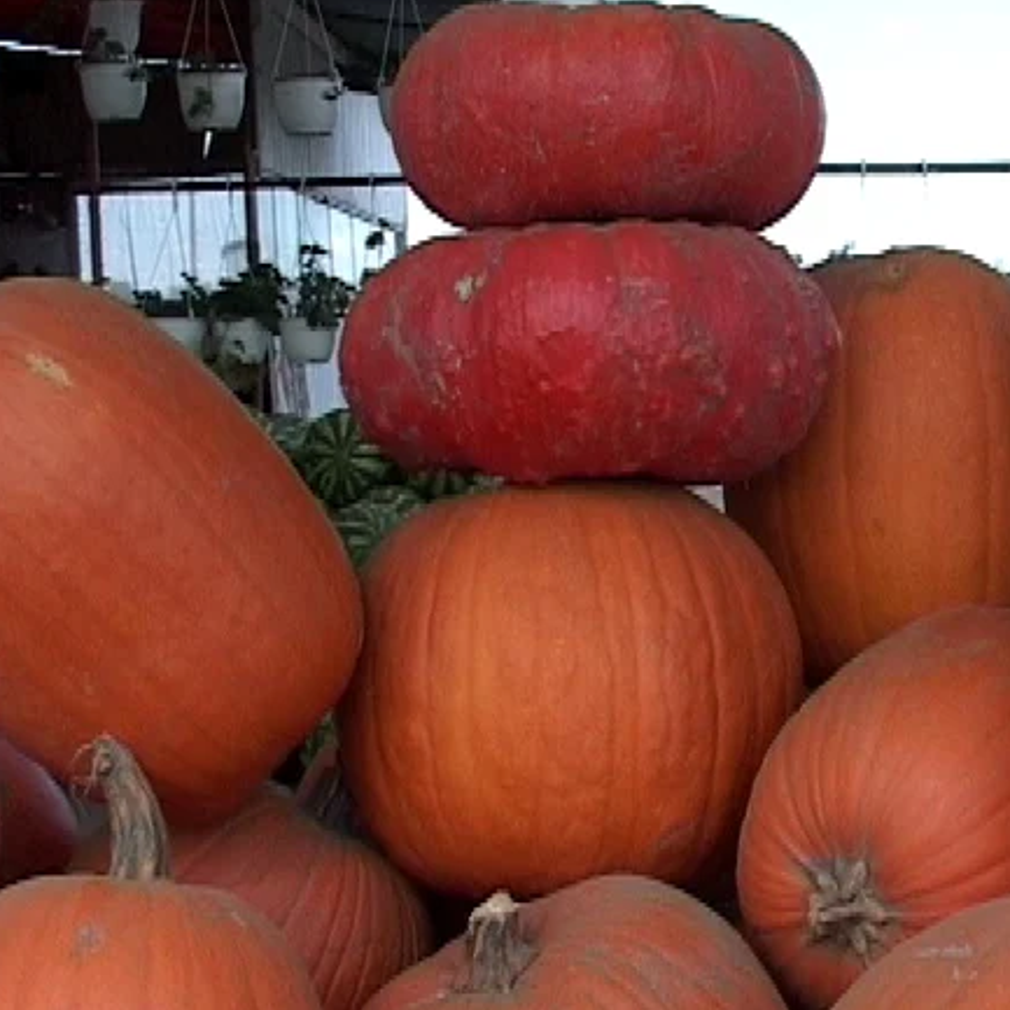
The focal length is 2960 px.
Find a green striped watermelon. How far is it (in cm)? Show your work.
Pixel: (341, 460)
Edge pixels: (309, 423), (367, 491)
Apparent size = √((367 - 309)² + (491 - 423)²) = 89 px
Real size ≈ 12.8 cm
Depth = focal length · real size / apparent size = 2960 · 12.8 / 89 = 425.7 cm
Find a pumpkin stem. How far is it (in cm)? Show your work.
Pixel: (131, 815)
Edge pixels: (106, 735), (150, 878)
Apparent size = √((150 - 106)² + (878 - 735)²) = 150 px
Real size ≈ 9.6 cm
Depth = focal length · real size / apparent size = 2960 · 9.6 / 150 = 189.4 cm
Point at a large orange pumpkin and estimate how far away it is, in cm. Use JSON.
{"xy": [101, 546], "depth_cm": 200.4}
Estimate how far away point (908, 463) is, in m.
2.390
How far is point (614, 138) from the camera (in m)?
2.246
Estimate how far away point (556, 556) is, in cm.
221.5
